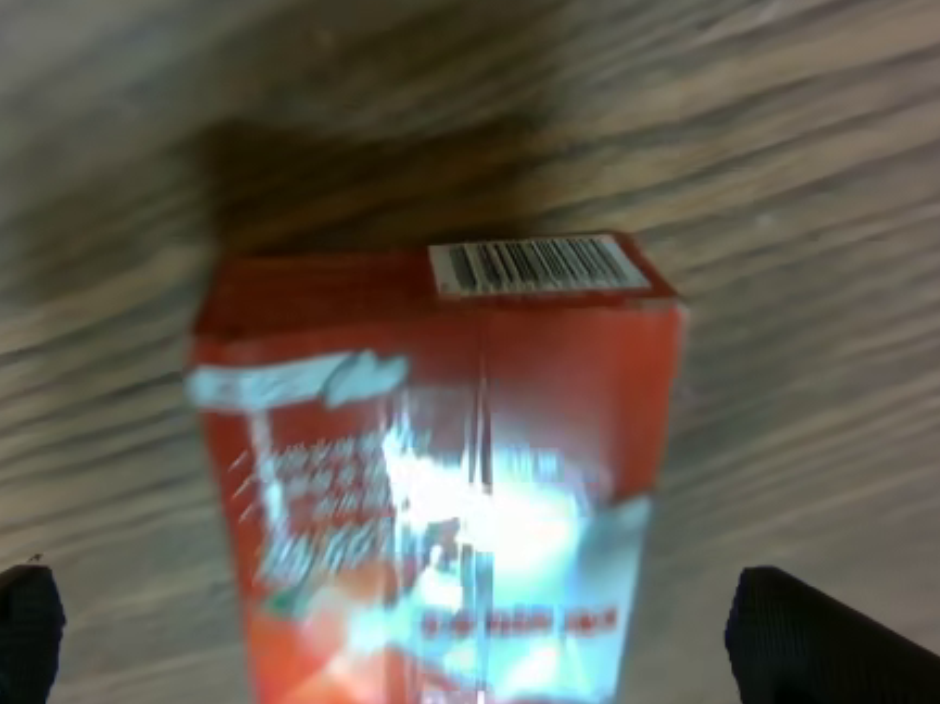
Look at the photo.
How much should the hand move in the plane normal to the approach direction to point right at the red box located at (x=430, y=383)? right by 0.7cm, up by 2.6cm
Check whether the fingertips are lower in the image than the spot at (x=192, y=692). no
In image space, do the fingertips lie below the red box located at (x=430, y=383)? yes
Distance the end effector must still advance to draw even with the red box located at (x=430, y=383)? 1.6cm
